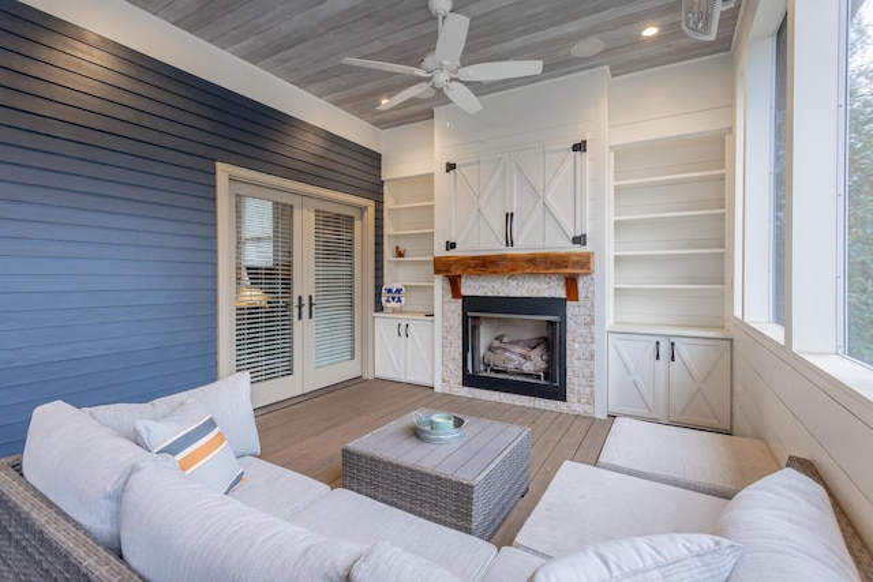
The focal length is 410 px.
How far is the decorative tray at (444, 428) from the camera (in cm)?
221.9
